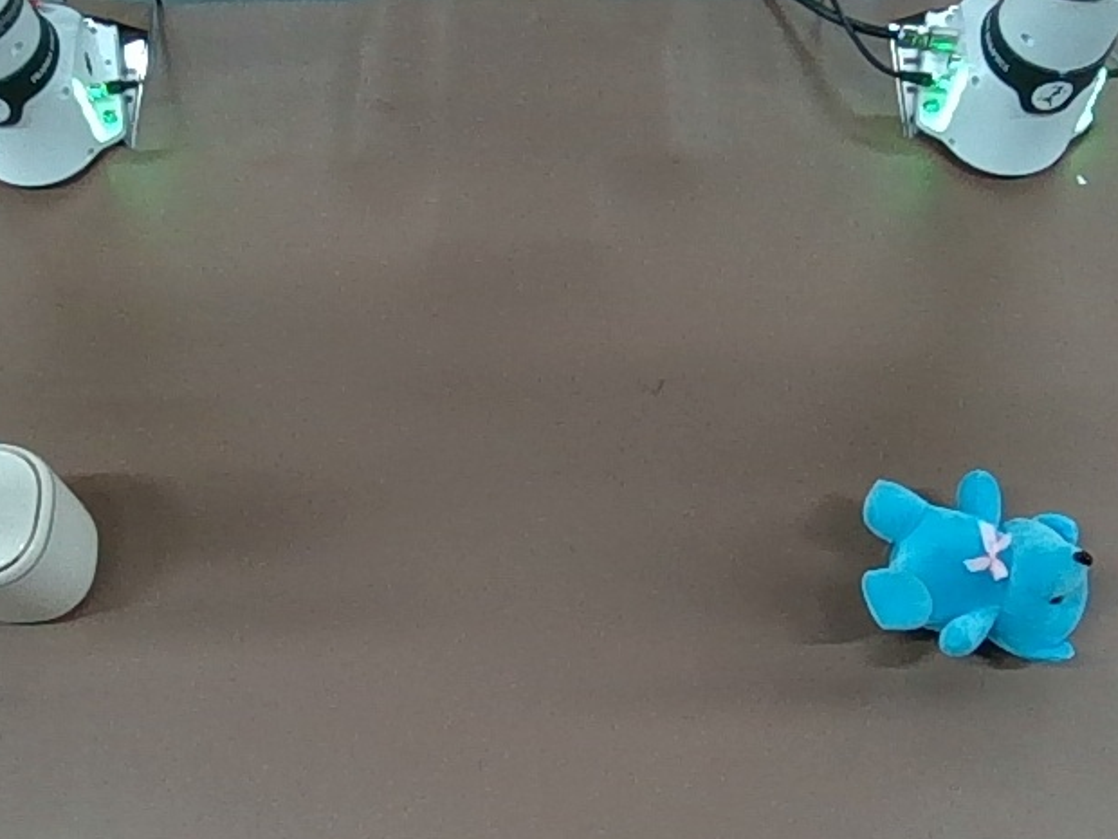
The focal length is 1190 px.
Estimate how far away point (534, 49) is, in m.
1.335
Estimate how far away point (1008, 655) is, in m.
1.076
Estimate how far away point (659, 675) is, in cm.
108.7
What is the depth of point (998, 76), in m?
1.194
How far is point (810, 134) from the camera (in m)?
1.301
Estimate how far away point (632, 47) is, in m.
1.331
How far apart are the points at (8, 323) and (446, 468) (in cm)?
48.9
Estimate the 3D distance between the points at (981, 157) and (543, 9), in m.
0.511
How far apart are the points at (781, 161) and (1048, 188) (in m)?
0.281
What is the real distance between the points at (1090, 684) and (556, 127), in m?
0.783
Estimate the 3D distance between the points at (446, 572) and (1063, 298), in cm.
69.5
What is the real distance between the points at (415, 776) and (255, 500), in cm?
31.6
